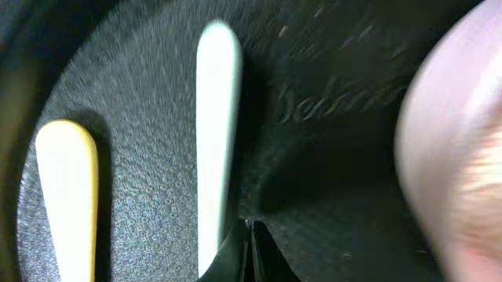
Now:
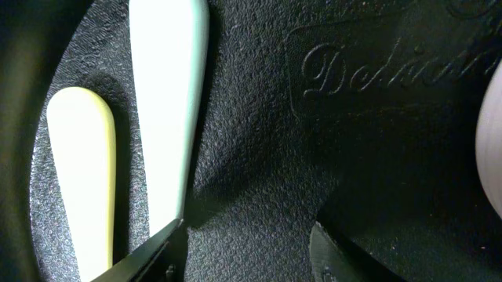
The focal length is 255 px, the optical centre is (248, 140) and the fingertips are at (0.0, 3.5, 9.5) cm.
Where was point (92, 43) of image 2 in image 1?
[78, 84]
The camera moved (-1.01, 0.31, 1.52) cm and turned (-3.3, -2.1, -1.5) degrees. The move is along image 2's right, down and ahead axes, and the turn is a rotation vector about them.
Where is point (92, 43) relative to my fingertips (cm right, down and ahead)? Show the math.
In image 1: (78, 84)
Lens distortion: small
With the camera's turn undone = (78, 84) rotated by (3.3, 2.1, 1.5) degrees = (91, 66)
Parallax in y = 66 - 43 = 23 px
Pixels from centre = 66 - 140 = -74 px
Depth = (focal length * move down - pixels from centre * move ahead) / parallax = (255 * 0.31 - (-74) * 1.52) / 23 = (79.05 - (-112.48)) / 23 = 191.53 / 23 = 8.3 cm
Right of the camera = (x - centre x) * depth / focal length = (92 - 248) * 8.3 / 255 = -5.1 cm
Down from the camera = (y - centre y) * depth / focal length = (43 - 140) * 8.3 / 255 = -3.2 cm
From the fingertips = (right, down, depth) - fingertips = (-5.1, -3.2, 8.3) - (0.0, 3.5, 9.5) = (-5.1, -6.7, -1.2) cm
Would the fingertips close on that exact spot? no
